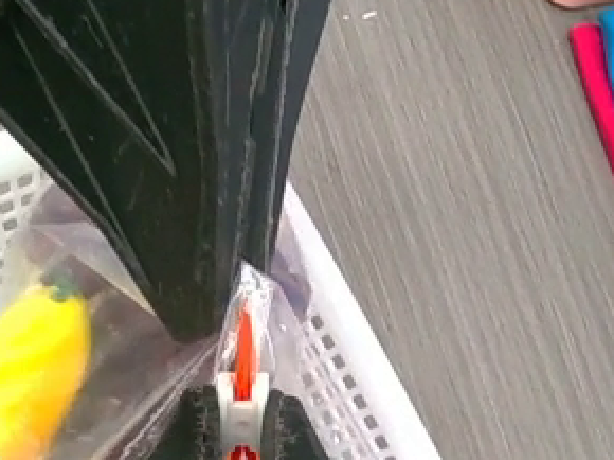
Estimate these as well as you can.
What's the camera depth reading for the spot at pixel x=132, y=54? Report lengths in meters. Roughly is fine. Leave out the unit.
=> 0.14
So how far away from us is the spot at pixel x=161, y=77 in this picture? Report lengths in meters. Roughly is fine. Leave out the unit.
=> 0.14
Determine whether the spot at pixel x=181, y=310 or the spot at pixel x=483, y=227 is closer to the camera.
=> spot at pixel x=181, y=310
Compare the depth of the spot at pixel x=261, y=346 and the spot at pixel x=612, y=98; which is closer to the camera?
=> spot at pixel x=261, y=346
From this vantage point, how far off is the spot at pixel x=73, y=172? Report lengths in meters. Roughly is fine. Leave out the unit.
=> 0.16
